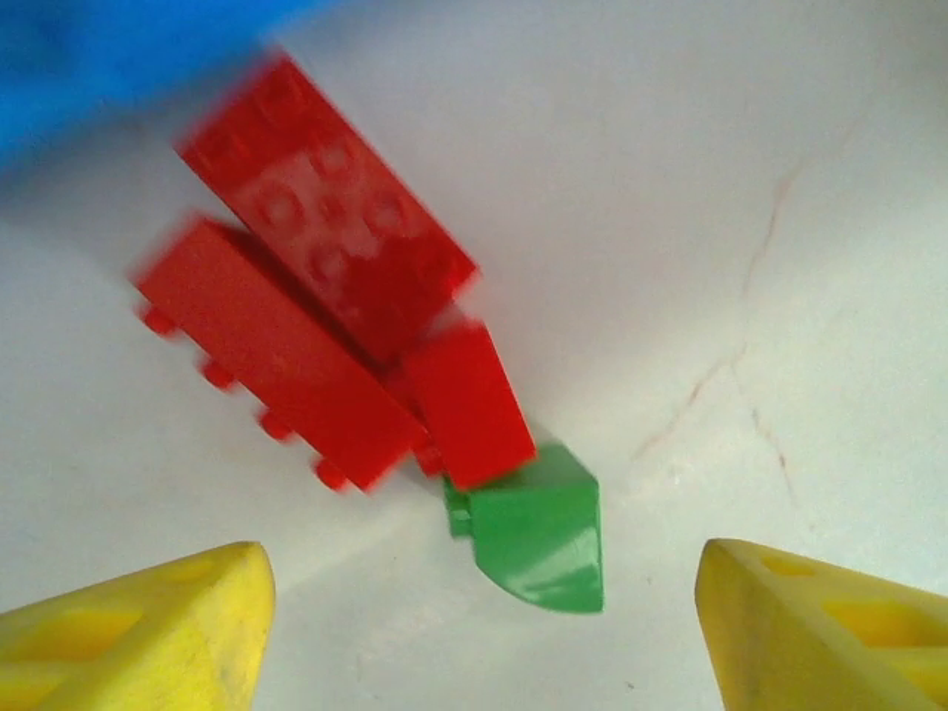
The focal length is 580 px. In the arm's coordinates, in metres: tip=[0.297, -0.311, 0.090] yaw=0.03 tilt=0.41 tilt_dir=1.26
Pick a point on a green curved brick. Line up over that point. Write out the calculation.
Green curved brick: pixel (541, 529)
Going straight down, the gripper lands at: (462, 508)
Offset right in the image ≈ 0.017 m
Offset up in the image ≈ -0.006 m
Image right, in the arm's axes = (cos(yaw), sin(yaw)) = (cos(0.03), sin(0.03)) = (1.000, 0.030)
Image up, in the arm's axes = (-sin(yaw), cos(yaw)) = (-0.030, 1.000)
Move = offset right × image right + offset up × image up = 0.017 × (1.000, 0.030) + (-0.006) × (-0.030, 1.000) = (0.017, -0.005) m
Target = tip + move = (0.297, -0.311) + (0.017, -0.005) = (0.314, -0.316) m
Length of the move = √(0.017² + (-0.005)²) = 0.018 m
Already lined up (within 0.02 m)? 0.018 < 0.02, so yes
